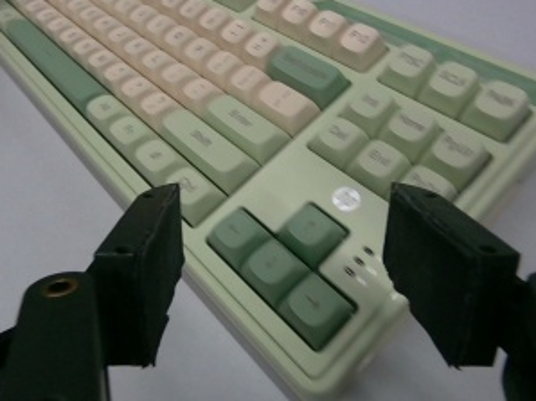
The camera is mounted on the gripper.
(1) Tell me how wide the green arrow key at <277, 263> is. Answer in millimetres. Number only.
Solution: 17
(2) How far does the green arrow key at <277, 263> lie from the point of view of this shot? Answer in millimetres. Number only.
Solution: 131
